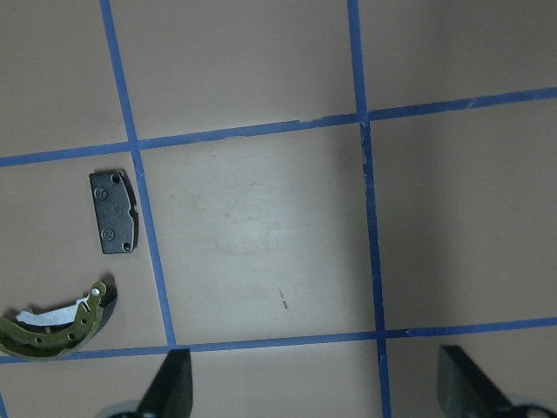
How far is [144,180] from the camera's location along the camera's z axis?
17.11 inches

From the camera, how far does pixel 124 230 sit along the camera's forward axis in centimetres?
43.9

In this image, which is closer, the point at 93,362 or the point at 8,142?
the point at 8,142

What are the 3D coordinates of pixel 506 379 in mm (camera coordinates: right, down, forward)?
(253, 190, 452)

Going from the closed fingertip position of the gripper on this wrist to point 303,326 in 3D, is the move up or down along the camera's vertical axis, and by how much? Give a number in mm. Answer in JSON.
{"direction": "down", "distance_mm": 73}

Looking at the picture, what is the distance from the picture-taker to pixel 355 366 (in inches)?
18.22

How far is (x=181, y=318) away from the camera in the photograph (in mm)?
467

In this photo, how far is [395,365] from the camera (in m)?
0.459

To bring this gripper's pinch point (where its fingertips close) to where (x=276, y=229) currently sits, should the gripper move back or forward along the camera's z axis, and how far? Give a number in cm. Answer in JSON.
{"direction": "forward", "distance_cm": 27.5}

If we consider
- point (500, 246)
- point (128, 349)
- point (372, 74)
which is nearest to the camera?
point (372, 74)

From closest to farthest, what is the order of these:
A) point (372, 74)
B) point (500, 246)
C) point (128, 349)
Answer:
point (372, 74)
point (500, 246)
point (128, 349)

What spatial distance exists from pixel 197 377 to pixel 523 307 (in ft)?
1.231

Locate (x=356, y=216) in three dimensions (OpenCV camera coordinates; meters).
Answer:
(0.080, 0.006, 0.425)

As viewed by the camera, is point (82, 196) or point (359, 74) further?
point (82, 196)

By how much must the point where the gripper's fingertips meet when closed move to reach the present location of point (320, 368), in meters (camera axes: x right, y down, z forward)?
(0.034, 0.125, 0.307)

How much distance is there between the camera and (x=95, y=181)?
43.0cm

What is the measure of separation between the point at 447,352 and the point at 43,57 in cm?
45.9

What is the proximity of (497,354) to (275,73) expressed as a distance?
1.270 ft

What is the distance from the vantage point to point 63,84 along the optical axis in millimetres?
419

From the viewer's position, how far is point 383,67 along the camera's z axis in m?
0.391

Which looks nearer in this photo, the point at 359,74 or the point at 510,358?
the point at 359,74

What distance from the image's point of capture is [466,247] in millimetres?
423

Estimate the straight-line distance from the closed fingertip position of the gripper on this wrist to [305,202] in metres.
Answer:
0.274

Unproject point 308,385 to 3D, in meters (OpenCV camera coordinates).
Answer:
(0.032, 0.205, 0.473)

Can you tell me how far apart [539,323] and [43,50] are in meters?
0.597

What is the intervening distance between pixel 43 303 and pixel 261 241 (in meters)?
0.274

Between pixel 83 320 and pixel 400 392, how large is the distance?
373 mm
